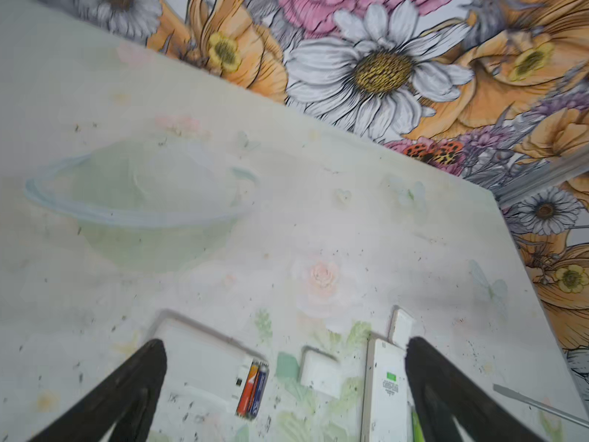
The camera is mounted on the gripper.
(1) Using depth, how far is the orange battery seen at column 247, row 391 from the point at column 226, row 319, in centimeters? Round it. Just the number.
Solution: 7
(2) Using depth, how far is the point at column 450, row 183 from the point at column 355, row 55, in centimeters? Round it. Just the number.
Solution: 41
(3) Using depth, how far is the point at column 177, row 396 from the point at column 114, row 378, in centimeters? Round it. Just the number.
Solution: 22
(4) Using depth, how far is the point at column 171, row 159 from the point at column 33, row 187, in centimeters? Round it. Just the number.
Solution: 15
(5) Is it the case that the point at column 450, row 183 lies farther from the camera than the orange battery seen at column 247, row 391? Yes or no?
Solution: yes
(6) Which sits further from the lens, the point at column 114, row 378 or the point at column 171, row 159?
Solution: point at column 171, row 159
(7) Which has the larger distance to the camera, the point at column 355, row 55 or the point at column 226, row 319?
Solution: point at column 355, row 55
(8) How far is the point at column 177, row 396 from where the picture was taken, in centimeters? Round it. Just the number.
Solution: 25
